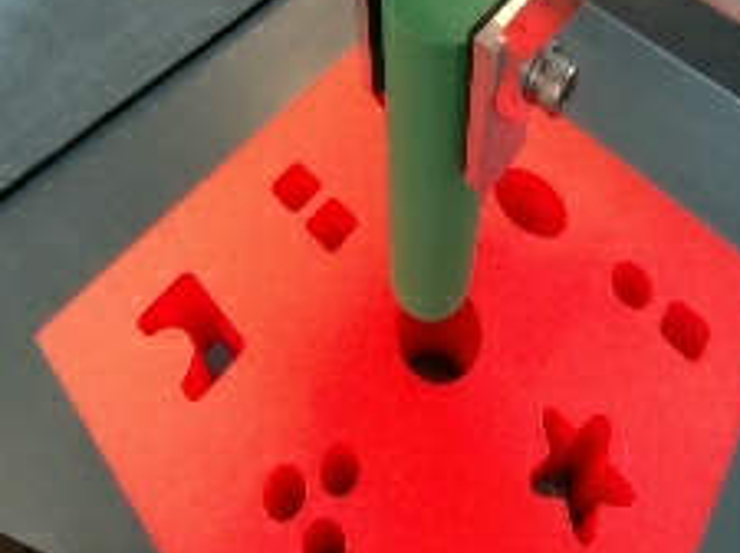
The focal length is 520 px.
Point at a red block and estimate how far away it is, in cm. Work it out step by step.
Location: (307, 455)
Endpoints: (104, 275), (716, 496)
Size in the image = √((716 − 104)² + (496 − 275)²) = 651 px
Physical size ≈ 25.2 cm
Depth = focal length × physical size ÷ size in the image = 520 × 25.2 ÷ 651 = 20.1 cm
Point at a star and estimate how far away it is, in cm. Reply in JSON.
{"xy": [577, 469], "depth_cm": 21.5}
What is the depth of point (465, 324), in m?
0.228
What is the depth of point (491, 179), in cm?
13.6
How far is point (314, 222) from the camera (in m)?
0.238
